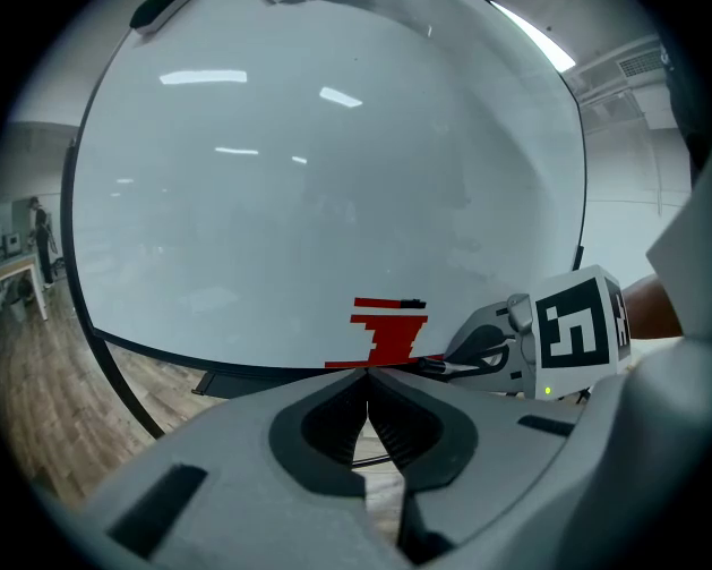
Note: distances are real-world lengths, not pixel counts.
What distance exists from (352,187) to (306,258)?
3.15 inches

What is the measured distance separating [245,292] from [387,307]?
15.7cm

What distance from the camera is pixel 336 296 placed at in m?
0.18

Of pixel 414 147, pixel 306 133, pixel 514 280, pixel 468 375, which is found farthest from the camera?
pixel 514 280

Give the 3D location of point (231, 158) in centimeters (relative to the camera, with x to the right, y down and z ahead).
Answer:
(-11.3, -11.4, 11.3)

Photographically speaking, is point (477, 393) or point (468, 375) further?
point (468, 375)

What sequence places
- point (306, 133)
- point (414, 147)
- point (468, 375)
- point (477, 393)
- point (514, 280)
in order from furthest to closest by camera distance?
point (514, 280)
point (468, 375)
point (414, 147)
point (306, 133)
point (477, 393)

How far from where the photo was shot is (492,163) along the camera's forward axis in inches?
6.21

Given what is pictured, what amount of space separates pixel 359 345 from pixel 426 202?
0.600ft

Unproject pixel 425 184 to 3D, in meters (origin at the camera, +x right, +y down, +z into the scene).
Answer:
(0.072, -0.105, 0.155)

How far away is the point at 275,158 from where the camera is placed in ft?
0.40

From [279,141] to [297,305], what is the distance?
0.16 m

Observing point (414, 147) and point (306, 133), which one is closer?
point (306, 133)

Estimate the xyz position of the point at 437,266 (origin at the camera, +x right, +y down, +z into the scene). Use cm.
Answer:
(9.7, -2.2, 19.2)

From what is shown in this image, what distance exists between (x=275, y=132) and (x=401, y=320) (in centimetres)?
24.0

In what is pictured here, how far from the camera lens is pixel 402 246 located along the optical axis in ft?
0.57

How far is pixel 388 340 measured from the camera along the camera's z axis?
21.4 centimetres

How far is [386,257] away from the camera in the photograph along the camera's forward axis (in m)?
0.17

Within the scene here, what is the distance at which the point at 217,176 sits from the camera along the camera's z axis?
11.6cm

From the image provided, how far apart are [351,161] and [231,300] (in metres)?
0.18

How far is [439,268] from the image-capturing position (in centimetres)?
19.3

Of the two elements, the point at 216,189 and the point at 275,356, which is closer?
the point at 216,189

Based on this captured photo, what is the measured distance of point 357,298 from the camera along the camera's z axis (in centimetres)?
18.5
